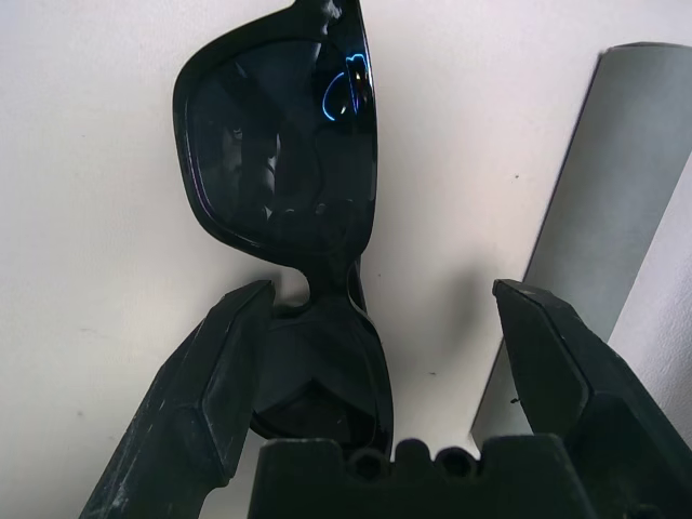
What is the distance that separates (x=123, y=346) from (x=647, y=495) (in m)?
0.129

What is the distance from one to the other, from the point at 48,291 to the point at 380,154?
10.0 centimetres

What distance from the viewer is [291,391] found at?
0.425 ft

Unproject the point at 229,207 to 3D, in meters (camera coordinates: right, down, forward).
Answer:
(-0.028, -0.013, 0.110)

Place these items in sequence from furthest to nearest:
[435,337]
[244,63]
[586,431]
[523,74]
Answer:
[435,337], [523,74], [244,63], [586,431]

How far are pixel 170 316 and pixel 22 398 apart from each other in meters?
0.050

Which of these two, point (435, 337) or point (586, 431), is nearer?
point (586, 431)

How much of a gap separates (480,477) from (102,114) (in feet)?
0.366

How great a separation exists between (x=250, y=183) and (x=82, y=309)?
6.2 cm

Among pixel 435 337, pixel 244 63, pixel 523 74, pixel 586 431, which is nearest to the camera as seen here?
pixel 586 431

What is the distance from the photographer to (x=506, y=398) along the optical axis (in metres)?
0.159

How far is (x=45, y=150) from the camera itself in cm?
10.3

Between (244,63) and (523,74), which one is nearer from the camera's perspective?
(244,63)

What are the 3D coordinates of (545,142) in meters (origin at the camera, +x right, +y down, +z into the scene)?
(0.066, -0.037, 0.135)

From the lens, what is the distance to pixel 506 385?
0.521ft

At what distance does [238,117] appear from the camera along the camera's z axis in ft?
0.340

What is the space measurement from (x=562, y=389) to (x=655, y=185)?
7.9 centimetres

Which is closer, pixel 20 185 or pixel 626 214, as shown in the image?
pixel 20 185

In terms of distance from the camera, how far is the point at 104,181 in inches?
4.29

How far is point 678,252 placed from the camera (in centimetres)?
16.3

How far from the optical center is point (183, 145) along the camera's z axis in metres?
0.106

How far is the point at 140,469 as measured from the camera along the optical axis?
0.207ft

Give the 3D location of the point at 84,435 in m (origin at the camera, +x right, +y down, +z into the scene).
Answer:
(-0.082, 0.057, 0.134)
